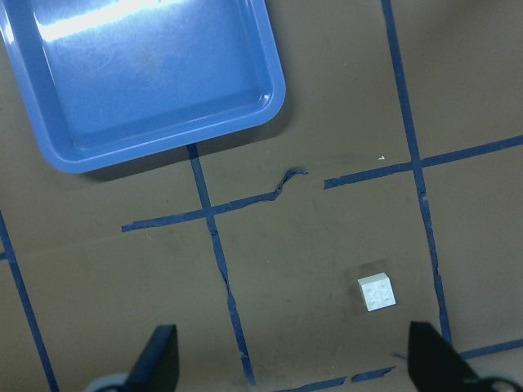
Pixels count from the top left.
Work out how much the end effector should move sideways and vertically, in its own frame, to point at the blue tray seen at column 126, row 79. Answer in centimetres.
Shift 16.2 centimetres to the left and 15.6 centimetres up.
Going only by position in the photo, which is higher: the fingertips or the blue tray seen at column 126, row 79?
In the photo, the blue tray seen at column 126, row 79 appears higher than the fingertips.
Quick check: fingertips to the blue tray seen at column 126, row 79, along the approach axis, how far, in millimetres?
273 millimetres ahead.
